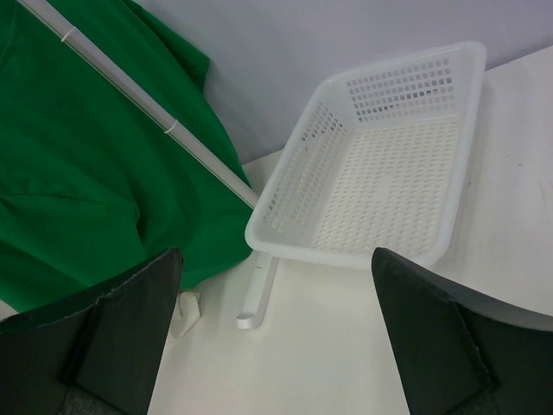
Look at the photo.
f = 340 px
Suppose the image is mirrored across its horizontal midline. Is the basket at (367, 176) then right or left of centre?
right

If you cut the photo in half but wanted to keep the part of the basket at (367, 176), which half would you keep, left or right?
right

